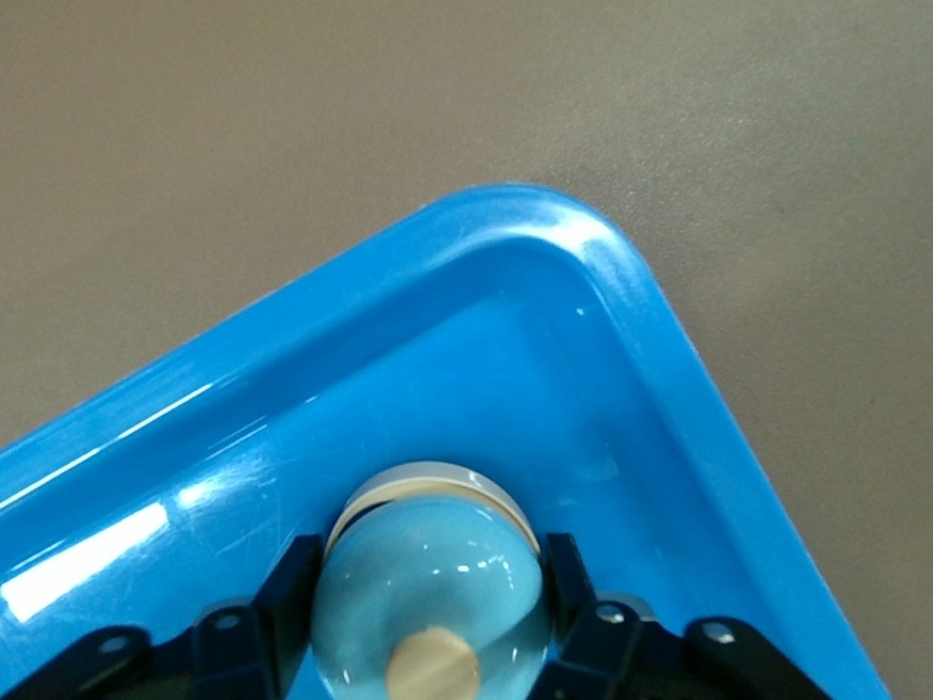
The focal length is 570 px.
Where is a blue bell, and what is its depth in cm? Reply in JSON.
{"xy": [433, 585], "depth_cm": 12.1}
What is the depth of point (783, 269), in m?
0.16
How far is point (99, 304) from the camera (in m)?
0.16
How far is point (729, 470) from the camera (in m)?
0.13
